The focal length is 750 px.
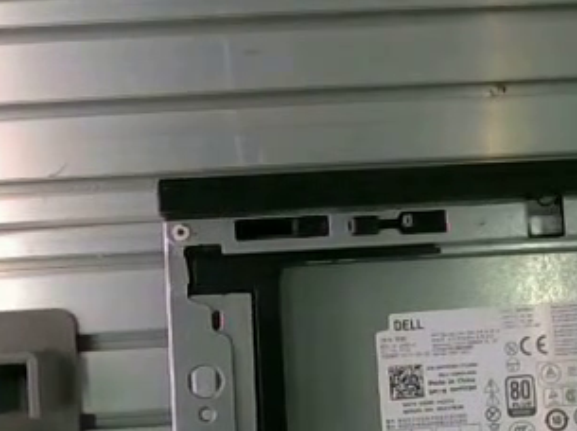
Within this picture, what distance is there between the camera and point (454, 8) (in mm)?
406

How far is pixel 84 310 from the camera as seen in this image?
1.205 feet

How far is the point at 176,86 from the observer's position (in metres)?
0.387

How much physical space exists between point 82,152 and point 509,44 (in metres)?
0.227

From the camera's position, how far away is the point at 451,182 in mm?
219

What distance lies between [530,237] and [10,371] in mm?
239

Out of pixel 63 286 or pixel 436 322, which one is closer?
pixel 436 322

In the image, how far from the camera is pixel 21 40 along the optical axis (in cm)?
38.2

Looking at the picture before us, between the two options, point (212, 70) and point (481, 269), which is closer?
point (481, 269)

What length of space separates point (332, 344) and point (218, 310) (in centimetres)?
3.7

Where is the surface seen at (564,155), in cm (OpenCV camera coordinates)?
(14.2, -3.0, 40.1)

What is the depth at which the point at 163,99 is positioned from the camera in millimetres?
385

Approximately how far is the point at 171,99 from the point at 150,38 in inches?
1.30

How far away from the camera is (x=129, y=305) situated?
370mm

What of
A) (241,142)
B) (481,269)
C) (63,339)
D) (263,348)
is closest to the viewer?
(263,348)

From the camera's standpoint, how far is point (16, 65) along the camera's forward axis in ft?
1.248

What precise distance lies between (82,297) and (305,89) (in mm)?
155

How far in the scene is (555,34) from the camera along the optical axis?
0.410 metres

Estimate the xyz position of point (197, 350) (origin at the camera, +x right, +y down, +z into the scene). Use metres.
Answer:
(-0.025, 0.037, 0.201)

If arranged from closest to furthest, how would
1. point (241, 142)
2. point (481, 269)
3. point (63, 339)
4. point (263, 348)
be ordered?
point (263, 348)
point (481, 269)
point (63, 339)
point (241, 142)

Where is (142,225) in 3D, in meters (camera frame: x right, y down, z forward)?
(-0.074, 0.006, 0.376)

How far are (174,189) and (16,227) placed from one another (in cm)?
19.4
